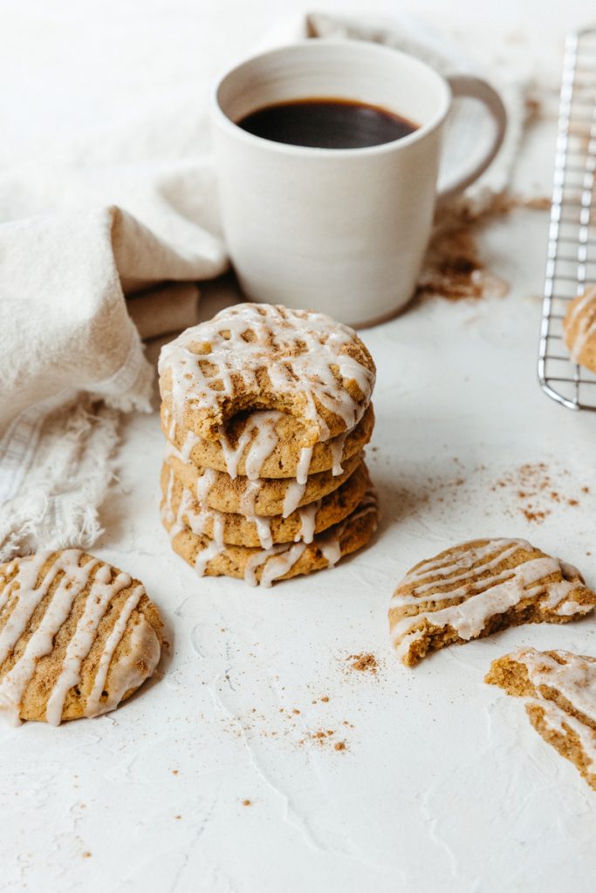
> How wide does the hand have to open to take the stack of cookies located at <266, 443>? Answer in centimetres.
6.2 cm
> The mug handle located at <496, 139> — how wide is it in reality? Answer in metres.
0.026 m
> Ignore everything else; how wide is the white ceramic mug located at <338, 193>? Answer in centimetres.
8.8 cm
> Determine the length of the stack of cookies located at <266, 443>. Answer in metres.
0.087 m
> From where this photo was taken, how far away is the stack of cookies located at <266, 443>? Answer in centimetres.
44.8 cm
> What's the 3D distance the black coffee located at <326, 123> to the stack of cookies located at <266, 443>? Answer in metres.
0.168 m
